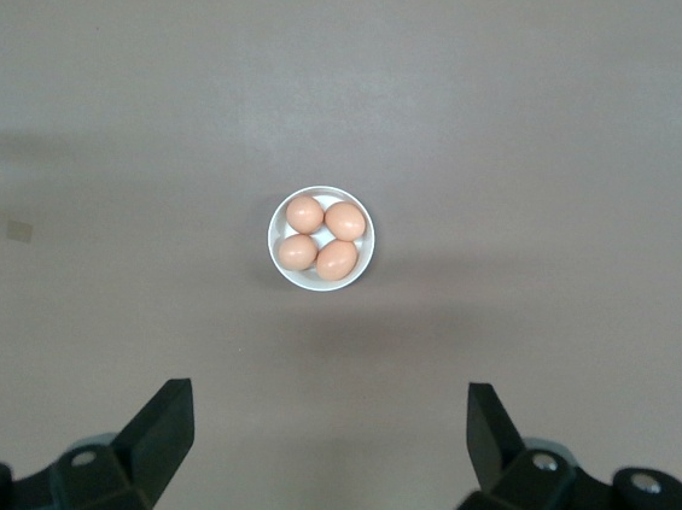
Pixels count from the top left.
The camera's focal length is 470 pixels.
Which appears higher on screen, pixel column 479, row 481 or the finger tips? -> the finger tips
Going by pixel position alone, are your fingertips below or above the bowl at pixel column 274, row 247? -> below
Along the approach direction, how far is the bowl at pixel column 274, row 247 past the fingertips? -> 0.366 meters
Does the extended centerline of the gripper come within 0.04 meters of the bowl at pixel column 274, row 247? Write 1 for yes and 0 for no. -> 0
